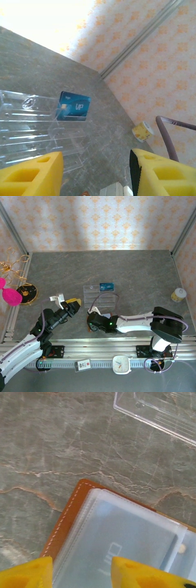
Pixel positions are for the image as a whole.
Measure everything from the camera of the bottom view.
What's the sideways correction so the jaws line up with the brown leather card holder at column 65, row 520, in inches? From here, 0.5 inches to the left.
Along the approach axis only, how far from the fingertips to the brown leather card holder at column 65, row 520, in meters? That'd be 0.041 meters.
